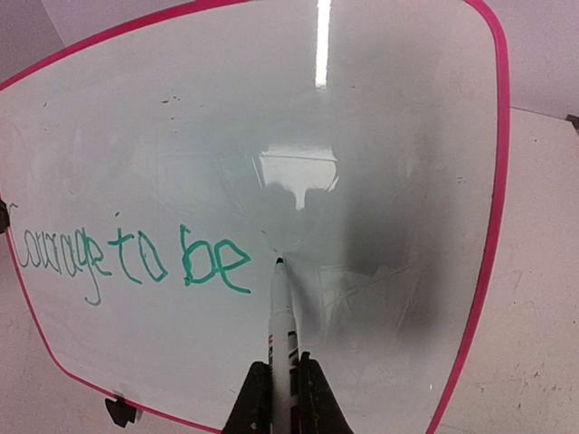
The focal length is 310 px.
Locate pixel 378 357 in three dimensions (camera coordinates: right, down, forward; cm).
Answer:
(5.0, 7.3, 14.8)

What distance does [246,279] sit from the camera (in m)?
0.151

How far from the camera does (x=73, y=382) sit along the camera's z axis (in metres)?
0.264

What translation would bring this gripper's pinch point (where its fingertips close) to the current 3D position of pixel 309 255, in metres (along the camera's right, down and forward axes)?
(0.010, -0.034, 0.046)

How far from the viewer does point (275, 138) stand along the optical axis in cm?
12.8

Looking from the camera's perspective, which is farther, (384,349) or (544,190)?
(544,190)

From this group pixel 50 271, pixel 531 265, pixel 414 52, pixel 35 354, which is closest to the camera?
pixel 414 52

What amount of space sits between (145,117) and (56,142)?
77mm

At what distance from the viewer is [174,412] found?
20.8 centimetres

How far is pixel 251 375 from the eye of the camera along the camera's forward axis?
8.1 cm

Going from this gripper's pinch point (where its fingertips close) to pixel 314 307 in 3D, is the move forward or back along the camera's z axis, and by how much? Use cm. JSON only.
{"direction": "forward", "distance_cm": 5.3}

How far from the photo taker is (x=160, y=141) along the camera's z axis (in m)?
0.140

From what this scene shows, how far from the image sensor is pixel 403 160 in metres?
0.118

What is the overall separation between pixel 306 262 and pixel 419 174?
63 mm

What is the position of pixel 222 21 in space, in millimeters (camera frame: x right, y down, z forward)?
(-27, -86, 116)

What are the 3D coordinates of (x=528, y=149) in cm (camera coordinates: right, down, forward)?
(34.6, -9.7, 33.9)

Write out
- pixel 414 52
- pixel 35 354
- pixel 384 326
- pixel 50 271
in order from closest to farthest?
1. pixel 414 52
2. pixel 384 326
3. pixel 50 271
4. pixel 35 354

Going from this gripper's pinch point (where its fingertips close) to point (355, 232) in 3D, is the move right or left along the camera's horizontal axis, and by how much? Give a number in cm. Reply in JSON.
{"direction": "right", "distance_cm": 2.9}

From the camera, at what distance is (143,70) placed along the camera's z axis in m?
0.131

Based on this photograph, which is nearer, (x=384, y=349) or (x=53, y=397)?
(x=384, y=349)

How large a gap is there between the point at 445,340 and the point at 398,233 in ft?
0.216

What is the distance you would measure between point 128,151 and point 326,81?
10.4 cm

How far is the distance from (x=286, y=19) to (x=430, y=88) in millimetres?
65

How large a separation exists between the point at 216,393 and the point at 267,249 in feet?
0.388

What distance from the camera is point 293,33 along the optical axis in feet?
0.368

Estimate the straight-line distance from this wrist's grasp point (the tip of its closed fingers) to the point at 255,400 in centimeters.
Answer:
2.7

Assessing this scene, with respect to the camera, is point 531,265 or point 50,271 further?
point 531,265
